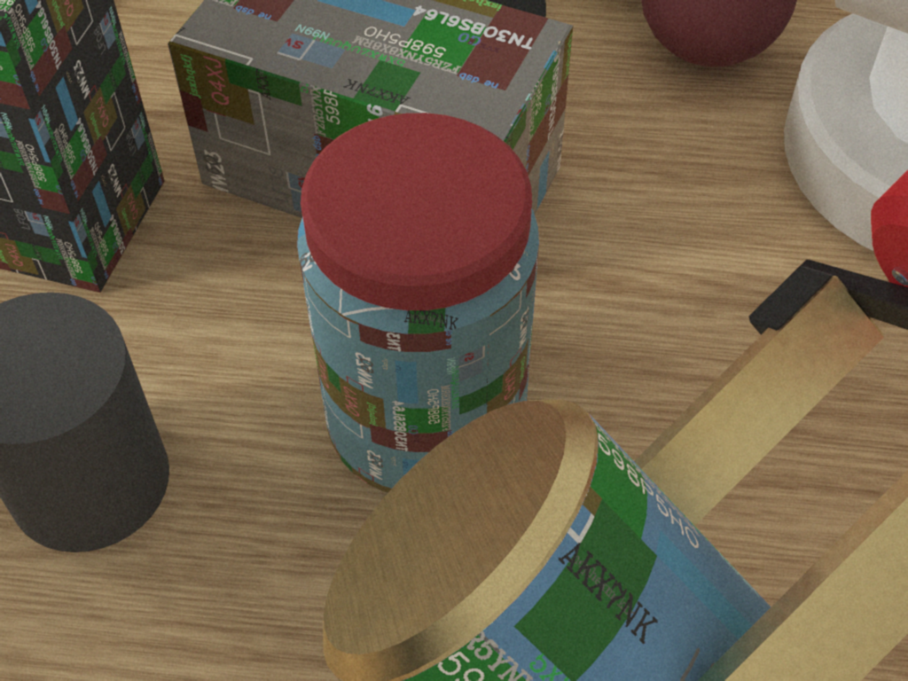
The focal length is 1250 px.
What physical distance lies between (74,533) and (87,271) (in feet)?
0.36

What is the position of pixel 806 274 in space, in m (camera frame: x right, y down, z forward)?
(0.090, -0.017, 0.319)

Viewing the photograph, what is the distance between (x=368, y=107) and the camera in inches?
17.21

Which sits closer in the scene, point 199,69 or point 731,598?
point 731,598

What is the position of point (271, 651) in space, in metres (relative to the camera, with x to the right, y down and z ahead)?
(-0.058, 0.099, 0.401)

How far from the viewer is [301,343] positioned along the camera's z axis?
47.1cm

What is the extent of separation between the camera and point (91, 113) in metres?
0.45

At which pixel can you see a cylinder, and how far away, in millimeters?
(74, 426), 367 millimeters

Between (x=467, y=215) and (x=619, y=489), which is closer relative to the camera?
(x=619, y=489)

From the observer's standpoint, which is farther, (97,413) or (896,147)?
(896,147)

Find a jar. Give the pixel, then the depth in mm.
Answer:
(416, 285), 335 mm

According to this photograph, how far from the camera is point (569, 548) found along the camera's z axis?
228mm

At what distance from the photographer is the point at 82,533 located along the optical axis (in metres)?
0.41

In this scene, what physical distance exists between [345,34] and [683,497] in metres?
0.23

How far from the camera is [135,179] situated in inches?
19.33

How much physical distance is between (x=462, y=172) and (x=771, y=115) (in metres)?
0.23

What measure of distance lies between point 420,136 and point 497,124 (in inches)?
2.84

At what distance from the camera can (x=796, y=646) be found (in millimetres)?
233

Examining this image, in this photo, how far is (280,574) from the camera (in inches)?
16.40
